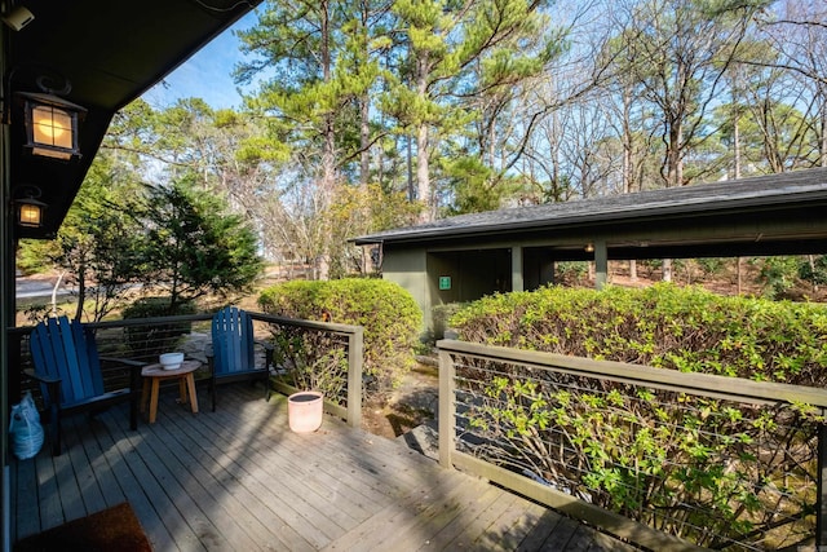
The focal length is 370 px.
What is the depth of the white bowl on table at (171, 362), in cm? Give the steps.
Edges: (158, 361), (184, 361)
Actual span: about 23.8 cm
Span in the image = 184 - 158 = 26 px
Distance = focal length * actual span / span in the image = 370 * 23.8 / 26 = 338.7 cm
